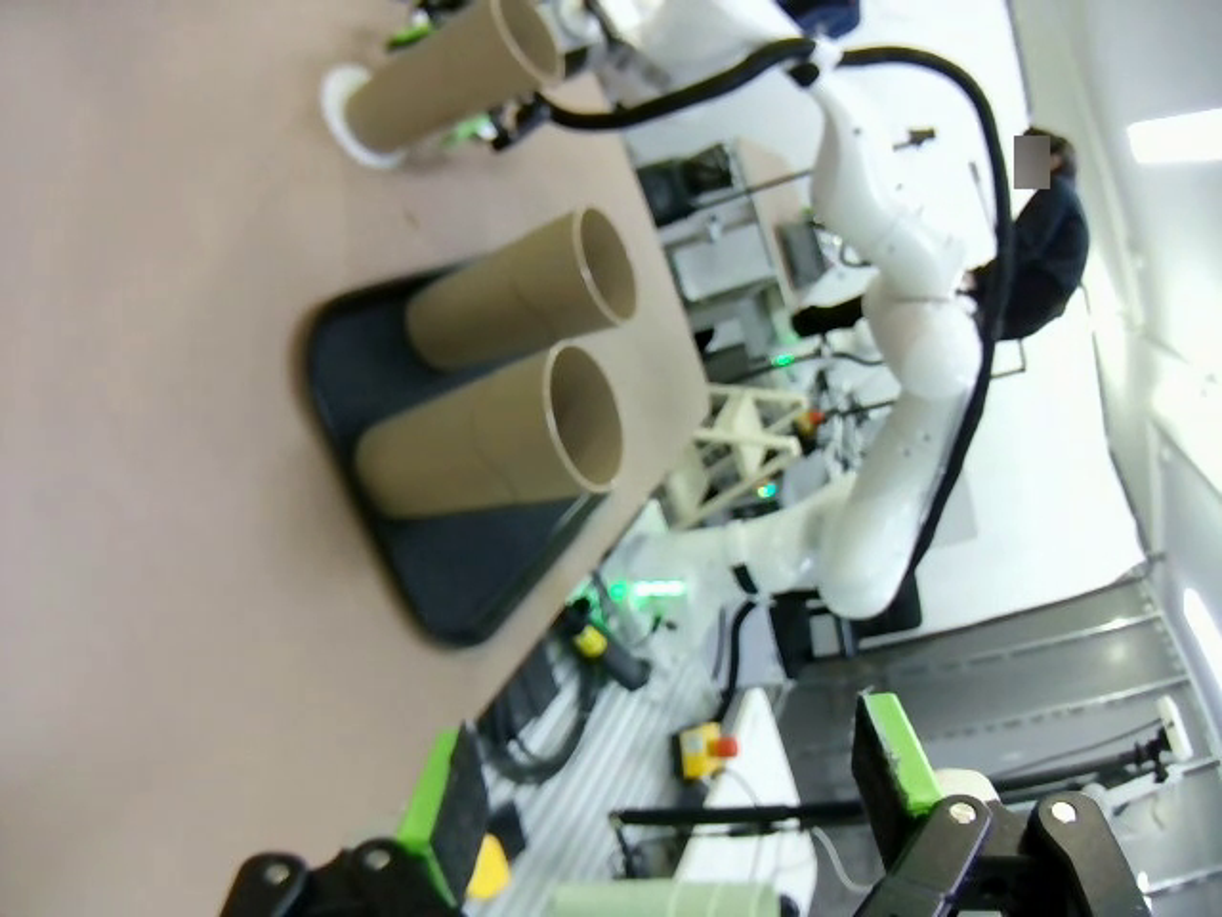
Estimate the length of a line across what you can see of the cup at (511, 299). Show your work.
True size ≈ 17.1 cm
Edges: (408, 338), (628, 256)
Apparent size = √((628 − 408)² + (338 − 256)²) = 235 px
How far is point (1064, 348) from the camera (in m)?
2.90
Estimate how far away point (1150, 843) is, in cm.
192.5
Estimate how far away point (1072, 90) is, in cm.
260.6
